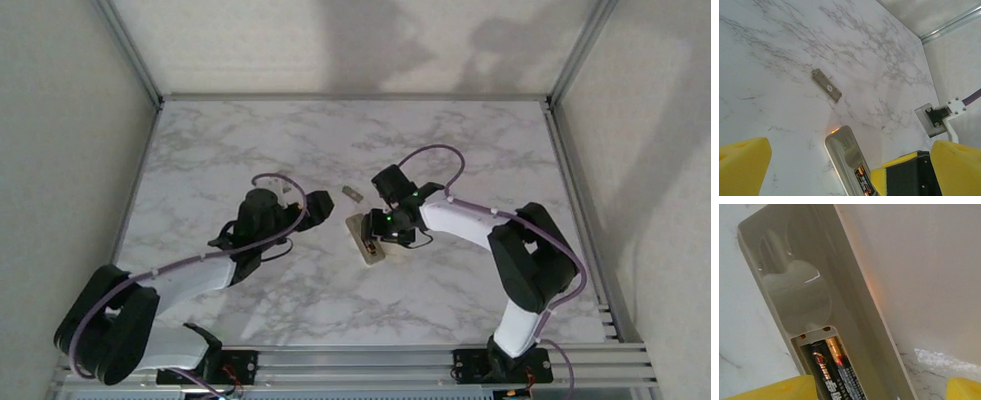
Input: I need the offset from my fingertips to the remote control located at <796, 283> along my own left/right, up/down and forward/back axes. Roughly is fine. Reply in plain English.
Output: 3 cm left, 3 cm up and 2 cm forward to reach the remote control located at <796, 283>.
